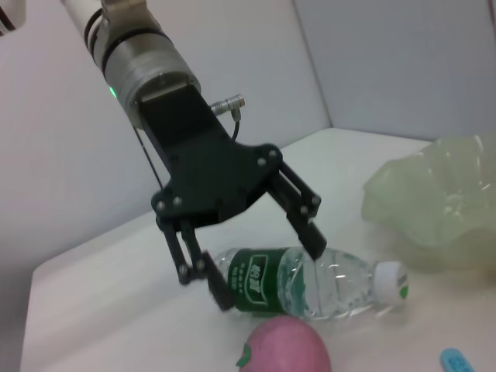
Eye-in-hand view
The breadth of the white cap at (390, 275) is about 2.6 cm.
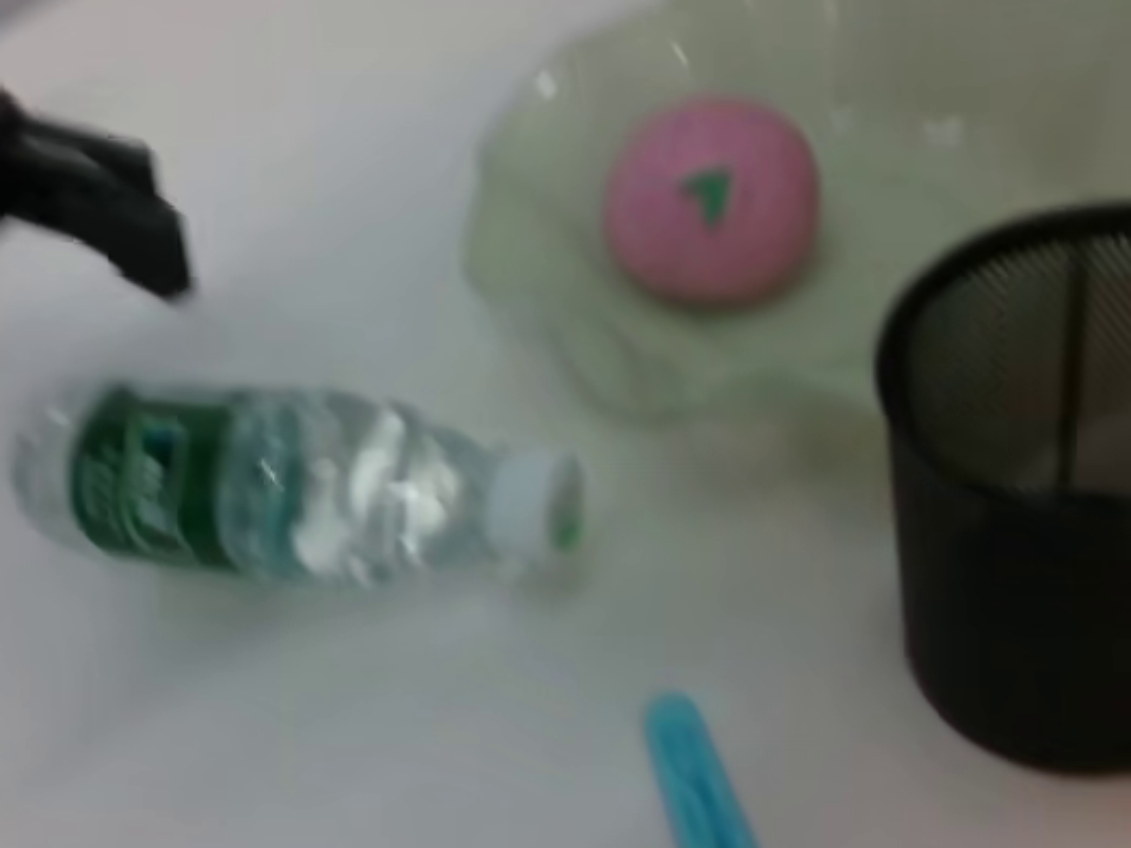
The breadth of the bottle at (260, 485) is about 5.6 cm.
